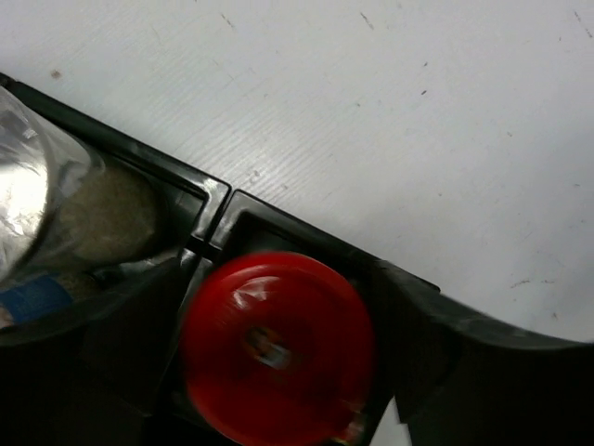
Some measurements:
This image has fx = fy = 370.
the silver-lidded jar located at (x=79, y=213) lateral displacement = 6.5 centimetres left
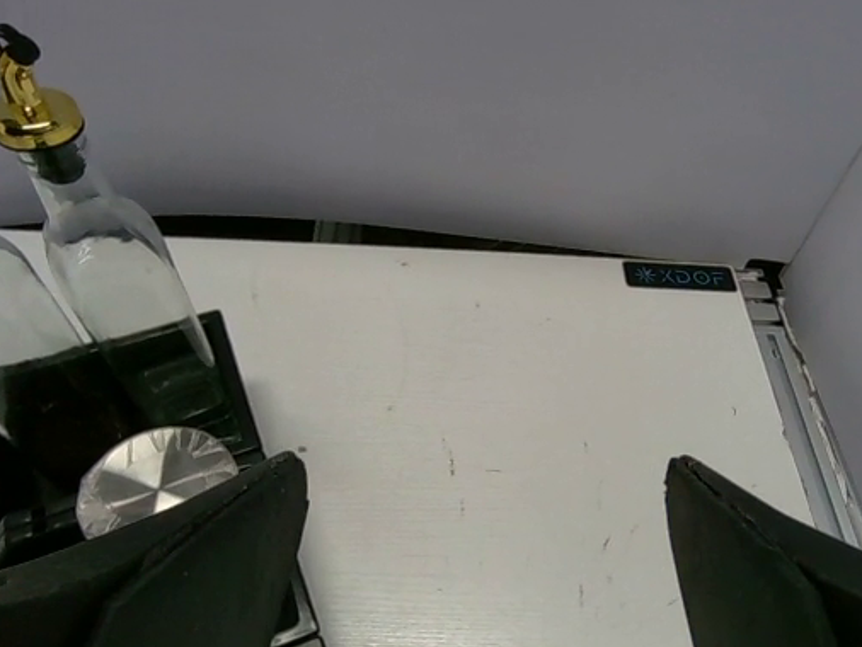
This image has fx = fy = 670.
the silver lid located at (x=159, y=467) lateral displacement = 15.9 centimetres left
